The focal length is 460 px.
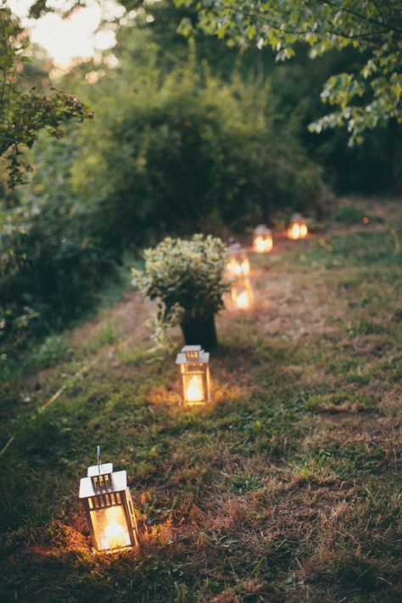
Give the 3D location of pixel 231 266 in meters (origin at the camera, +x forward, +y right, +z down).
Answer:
(6.00, 0.40, -0.46)

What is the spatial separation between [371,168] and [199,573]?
40.1 ft

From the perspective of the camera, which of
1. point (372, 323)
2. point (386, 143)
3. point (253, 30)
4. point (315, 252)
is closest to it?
point (253, 30)

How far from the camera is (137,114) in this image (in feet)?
27.7

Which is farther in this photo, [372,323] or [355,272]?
[355,272]

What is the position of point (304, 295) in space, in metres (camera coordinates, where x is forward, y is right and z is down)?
(5.91, 1.34, -0.08)

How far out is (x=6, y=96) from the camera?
304 centimetres

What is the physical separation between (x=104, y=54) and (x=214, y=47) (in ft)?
13.1

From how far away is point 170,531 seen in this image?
264 centimetres

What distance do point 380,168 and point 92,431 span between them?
11.4 m

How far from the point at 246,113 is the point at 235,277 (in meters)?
6.13

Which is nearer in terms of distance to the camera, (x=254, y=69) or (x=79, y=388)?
(x=79, y=388)

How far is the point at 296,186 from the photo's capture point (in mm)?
9727

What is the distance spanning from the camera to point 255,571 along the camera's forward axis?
2.35 m

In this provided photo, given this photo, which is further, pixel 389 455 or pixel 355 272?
pixel 355 272

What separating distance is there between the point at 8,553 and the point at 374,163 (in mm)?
12475

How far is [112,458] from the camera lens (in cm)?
331

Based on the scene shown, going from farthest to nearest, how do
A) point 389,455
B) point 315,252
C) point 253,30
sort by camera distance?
1. point 315,252
2. point 253,30
3. point 389,455

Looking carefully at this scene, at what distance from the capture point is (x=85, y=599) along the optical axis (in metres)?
2.29

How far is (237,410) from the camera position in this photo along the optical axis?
12.1 feet

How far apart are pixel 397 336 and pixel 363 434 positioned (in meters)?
1.61

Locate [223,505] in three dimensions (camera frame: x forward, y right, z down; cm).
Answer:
(279, 14, 125)

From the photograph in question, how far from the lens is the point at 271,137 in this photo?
1023cm
